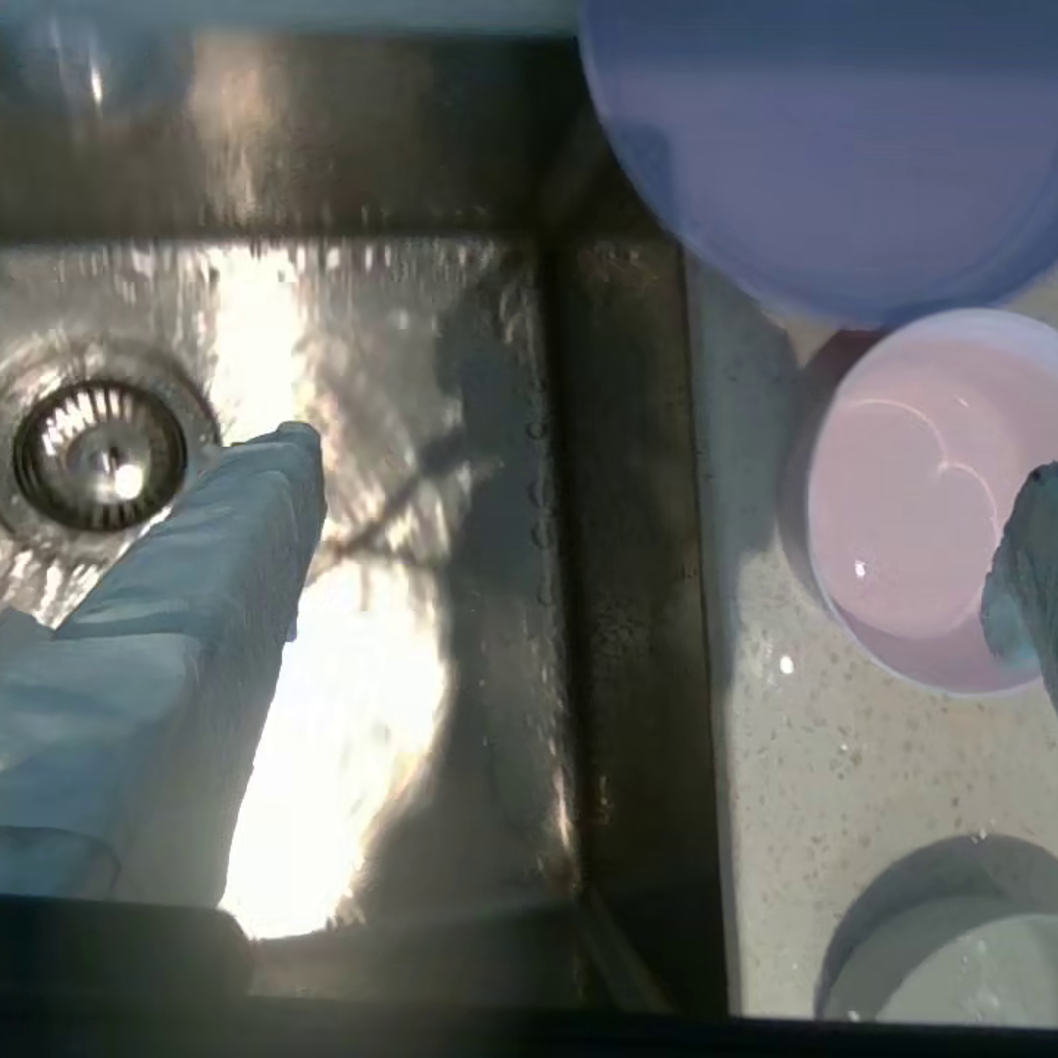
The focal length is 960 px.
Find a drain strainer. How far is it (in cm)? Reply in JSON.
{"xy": [99, 420], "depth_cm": 49.2}
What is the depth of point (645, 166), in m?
0.300
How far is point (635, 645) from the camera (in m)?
0.420
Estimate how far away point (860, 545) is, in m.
0.330
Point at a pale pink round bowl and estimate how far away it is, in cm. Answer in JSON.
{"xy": [974, 401], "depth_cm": 33.0}
